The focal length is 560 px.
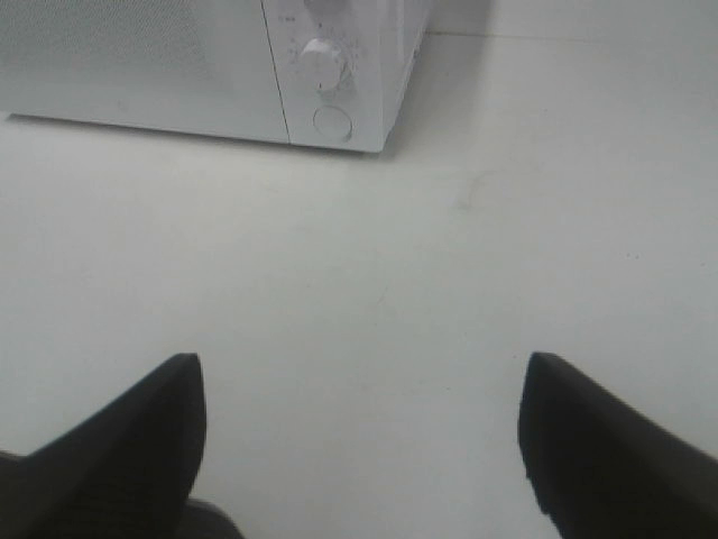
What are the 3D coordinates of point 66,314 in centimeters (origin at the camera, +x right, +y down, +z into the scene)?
(-23.0, 5.2, 44.5)

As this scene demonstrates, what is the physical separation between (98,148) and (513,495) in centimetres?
50.0

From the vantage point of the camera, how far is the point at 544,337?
1.328 feet

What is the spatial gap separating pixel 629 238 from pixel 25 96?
596mm

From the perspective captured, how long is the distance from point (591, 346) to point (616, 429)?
336 millimetres

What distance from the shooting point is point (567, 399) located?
100 mm

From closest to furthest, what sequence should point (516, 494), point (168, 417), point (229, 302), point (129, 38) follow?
point (168, 417) < point (516, 494) < point (229, 302) < point (129, 38)

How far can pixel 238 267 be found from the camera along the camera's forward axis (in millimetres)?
465

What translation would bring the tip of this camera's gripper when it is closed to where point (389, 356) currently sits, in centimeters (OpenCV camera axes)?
(2.2, 4.7, 28.3)

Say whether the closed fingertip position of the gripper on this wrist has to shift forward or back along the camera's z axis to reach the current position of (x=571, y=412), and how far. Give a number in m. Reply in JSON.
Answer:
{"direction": "back", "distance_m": 0.022}

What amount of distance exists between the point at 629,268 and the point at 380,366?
211 mm

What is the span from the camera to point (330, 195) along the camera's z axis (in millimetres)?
514

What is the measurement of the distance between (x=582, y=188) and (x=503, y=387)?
0.21m

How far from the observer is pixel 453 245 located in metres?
0.47

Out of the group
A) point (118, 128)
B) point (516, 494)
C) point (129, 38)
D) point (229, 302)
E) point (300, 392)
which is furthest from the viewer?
point (118, 128)

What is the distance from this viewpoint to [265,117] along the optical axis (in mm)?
526

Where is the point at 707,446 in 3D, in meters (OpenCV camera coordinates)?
(0.215, 0.122, 0.348)

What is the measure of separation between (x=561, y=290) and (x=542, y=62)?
0.31 meters

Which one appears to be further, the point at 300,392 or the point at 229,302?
the point at 229,302

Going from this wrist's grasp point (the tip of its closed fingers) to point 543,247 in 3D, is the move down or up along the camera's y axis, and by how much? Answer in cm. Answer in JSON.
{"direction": "up", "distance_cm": 3.2}

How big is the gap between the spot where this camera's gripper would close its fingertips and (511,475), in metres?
0.26

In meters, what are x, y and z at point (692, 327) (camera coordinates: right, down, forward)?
(0.238, 0.056, 0.404)

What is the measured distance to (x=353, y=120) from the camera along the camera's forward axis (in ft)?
1.65

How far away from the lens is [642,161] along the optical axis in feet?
1.70

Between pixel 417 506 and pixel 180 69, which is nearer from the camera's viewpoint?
pixel 417 506

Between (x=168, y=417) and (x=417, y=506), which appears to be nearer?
(x=168, y=417)

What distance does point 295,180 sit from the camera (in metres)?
0.53
